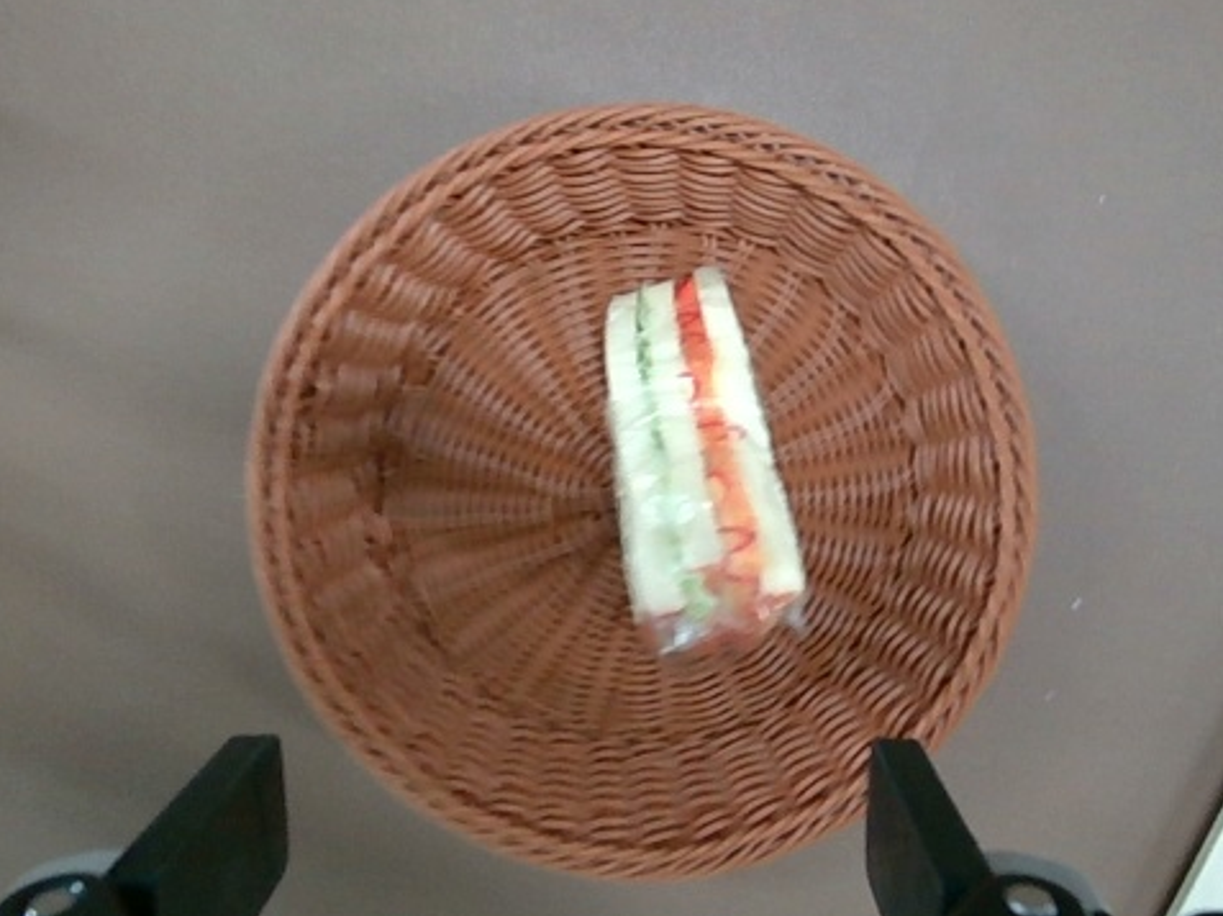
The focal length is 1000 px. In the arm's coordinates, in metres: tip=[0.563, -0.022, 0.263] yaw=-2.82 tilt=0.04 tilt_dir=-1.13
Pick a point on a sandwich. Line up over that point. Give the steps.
Sandwich: at (703, 463)
Going straight down, the gripper lands at: (619, 544)
Offset right in the image ≈ 0.027 m
Offset up in the image ≈ 0.024 m
Image right, in the arm's axes = (cos(yaw), sin(yaw)) = (cos(-2.82), sin(-2.82)) = (-0.949, -0.316)
Image up, in the arm's axes = (-sin(yaw), cos(yaw)) = (0.316, -0.949)
Move = offset right × image right + offset up × image up = 0.027 × (-0.949, -0.316) + 0.024 × (0.316, -0.949) = (-0.018, -0.031) m
New position = tip + move = (0.563, -0.022) + (-0.018, -0.031) = (0.545, -0.053) m
Distance to move = √((-0.018)² + (-0.031)²) = 0.036 m
Lined up before the move (within 0.02 m)? 0.036 ≥ 0.02, so no
